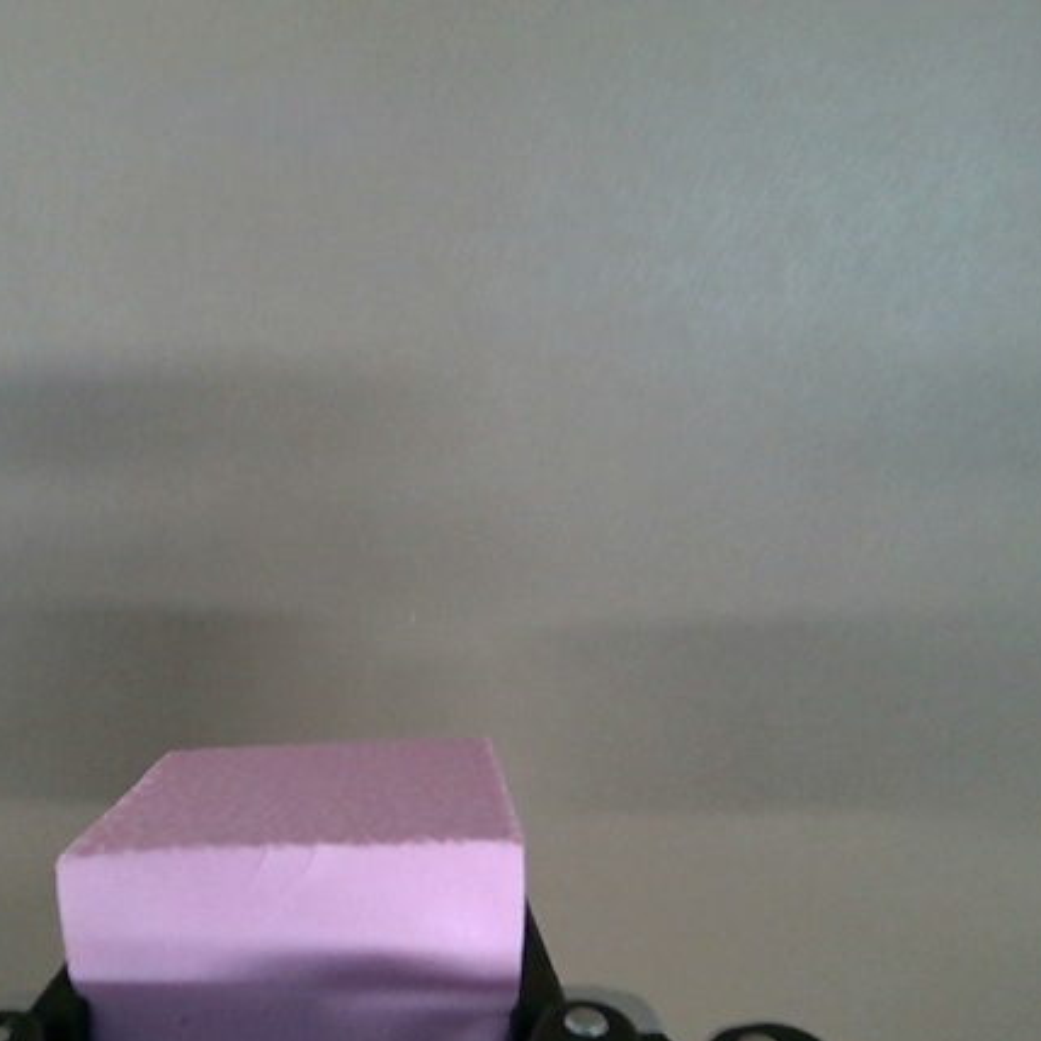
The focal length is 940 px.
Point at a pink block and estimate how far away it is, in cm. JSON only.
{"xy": [292, 920], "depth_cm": 11.6}
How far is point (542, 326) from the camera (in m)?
0.270
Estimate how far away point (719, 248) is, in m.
0.261
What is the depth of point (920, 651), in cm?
28.9
